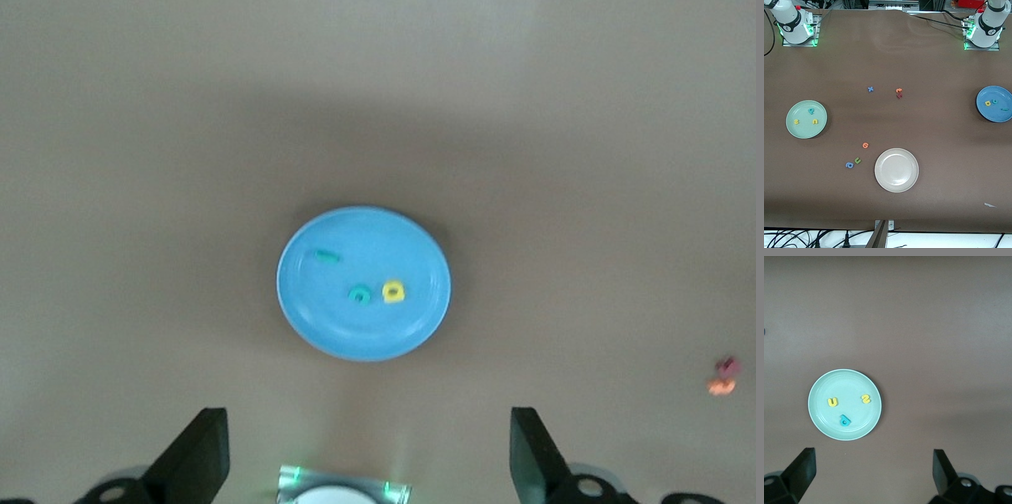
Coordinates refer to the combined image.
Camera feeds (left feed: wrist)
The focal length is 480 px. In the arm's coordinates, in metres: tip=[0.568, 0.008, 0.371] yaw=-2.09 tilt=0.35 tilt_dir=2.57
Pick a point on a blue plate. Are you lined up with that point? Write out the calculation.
Blue plate: at (371, 331)
Where the gripper would land: (397, 143)
Error right in the image ≈ -0.035 m
Error up in the image ≈ -0.227 m
Image right, in the arm's axes = (cos(yaw), sin(yaw)) = (cos(-2.09), sin(-2.09)) = (-0.496, -0.868)
Image up, in the arm's axes = (-sin(yaw), cos(yaw)) = (0.868, -0.496)
Move = error right × image right + error up × image up = -0.035 × (-0.496, -0.868) + (-0.227) × (0.868, -0.496) = (-0.180, 0.143) m
New position = tip + move = (0.568, 0.008) + (-0.180, 0.143) = (0.388, 0.151) m
Distance to move = √((-0.180)² + 0.143²) = 0.230 m
Lined up (within 0.02 m)? 0.230 ≥ 0.02, so no
